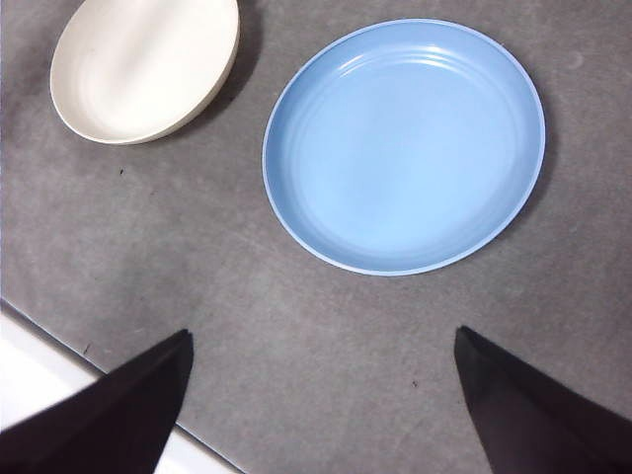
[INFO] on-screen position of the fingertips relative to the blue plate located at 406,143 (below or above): below
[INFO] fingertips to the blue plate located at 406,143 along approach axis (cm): 24
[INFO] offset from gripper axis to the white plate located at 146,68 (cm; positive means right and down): [-17, -7]
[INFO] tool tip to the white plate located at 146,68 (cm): 38
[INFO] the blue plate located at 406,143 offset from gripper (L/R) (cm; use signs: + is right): +6
